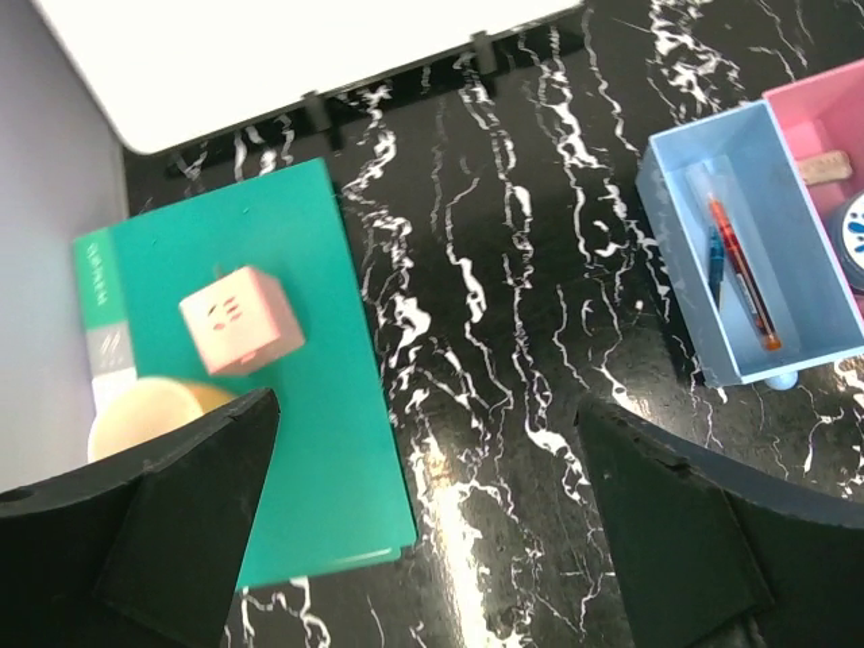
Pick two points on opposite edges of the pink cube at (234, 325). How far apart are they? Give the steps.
Physical span ≈ 7.5 cm
Edges: (196, 345), (286, 300)
Span in pixels = sqrt((286 - 196)^2 + (345 - 300)^2) = 101 px
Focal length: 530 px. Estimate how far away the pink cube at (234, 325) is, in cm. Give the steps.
Distance from the camera = focal length * physical span / span in pixels = 530 * 7.5 / 101 = 39.4 cm
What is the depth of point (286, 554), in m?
0.40
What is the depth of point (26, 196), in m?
0.42
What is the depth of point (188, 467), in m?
0.10
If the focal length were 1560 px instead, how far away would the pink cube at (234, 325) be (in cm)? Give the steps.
Distance from the camera = focal length * physical span / span in pixels = 1560 * 7.5 / 101 = 115.8 cm
